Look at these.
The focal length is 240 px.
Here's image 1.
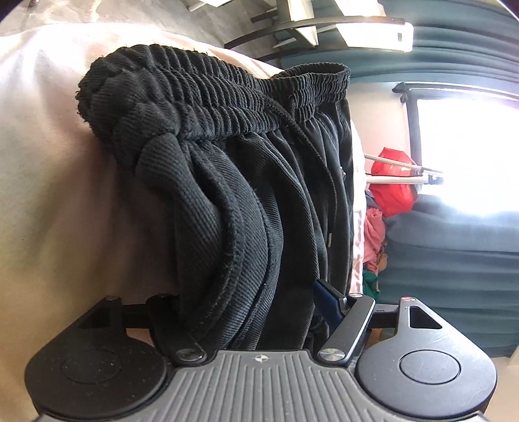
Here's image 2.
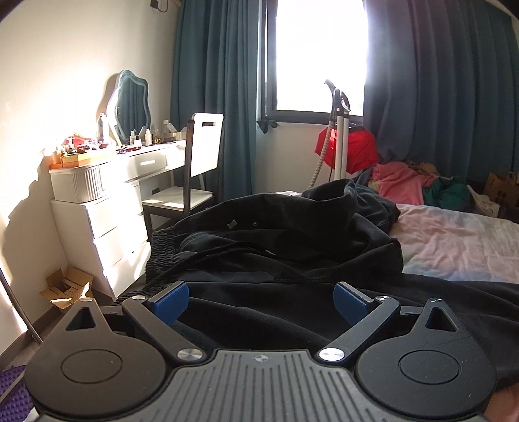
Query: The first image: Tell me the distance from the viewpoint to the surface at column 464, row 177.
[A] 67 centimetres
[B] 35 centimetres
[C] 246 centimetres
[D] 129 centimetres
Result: [D]
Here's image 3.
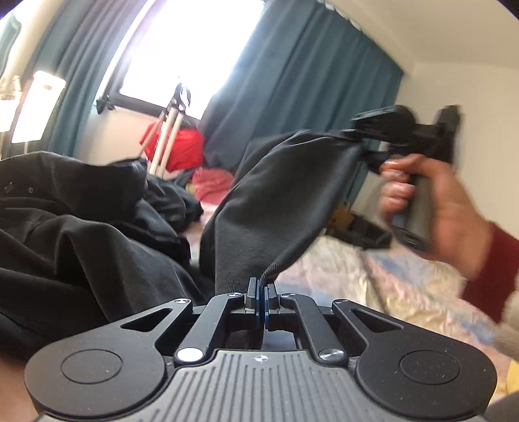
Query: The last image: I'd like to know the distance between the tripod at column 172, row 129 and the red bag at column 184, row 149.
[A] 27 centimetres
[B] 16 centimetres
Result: [B]
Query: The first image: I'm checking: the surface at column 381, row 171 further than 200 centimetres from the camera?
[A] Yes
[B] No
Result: [B]
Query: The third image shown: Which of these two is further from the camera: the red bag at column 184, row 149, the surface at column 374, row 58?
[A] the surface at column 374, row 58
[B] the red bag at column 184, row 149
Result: [A]
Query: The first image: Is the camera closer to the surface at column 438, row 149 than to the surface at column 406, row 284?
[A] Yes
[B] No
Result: [A]
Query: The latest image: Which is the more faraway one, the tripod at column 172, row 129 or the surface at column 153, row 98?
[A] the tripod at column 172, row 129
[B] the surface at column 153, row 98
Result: [B]
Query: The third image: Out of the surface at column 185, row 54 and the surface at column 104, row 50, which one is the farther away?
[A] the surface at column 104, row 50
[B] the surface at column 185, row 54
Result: [B]
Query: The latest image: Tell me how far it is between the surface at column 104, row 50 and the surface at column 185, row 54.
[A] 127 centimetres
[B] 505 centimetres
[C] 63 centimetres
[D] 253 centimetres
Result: [C]
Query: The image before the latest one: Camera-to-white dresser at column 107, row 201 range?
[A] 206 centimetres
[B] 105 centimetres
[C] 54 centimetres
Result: [B]
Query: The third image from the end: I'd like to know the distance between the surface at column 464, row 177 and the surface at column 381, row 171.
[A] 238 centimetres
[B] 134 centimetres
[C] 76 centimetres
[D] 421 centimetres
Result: [C]
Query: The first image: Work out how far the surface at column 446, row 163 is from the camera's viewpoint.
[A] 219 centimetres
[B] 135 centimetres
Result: [B]
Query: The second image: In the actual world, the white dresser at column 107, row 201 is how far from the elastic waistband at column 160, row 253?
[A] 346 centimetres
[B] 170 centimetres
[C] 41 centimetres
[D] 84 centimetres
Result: [D]
